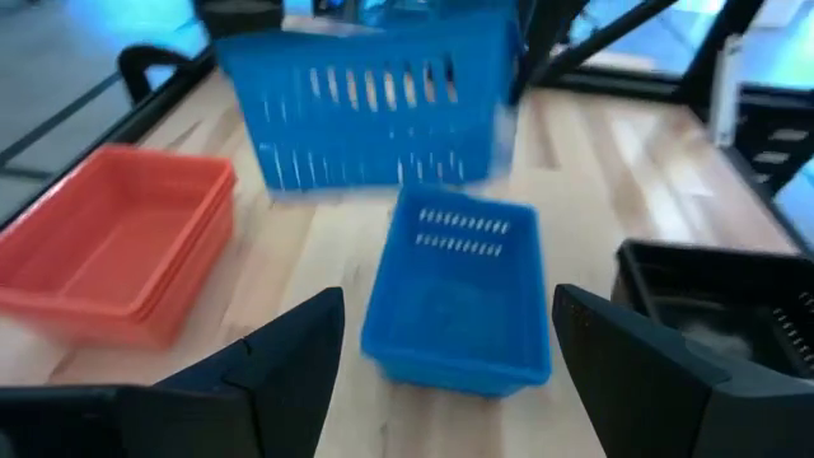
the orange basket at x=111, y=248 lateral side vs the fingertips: Left.
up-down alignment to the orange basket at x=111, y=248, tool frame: Down 0.073 meters.
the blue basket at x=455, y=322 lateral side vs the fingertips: Right.
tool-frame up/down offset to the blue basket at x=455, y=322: Down 0.123 meters.
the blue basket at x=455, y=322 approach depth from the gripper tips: 0.188 meters.
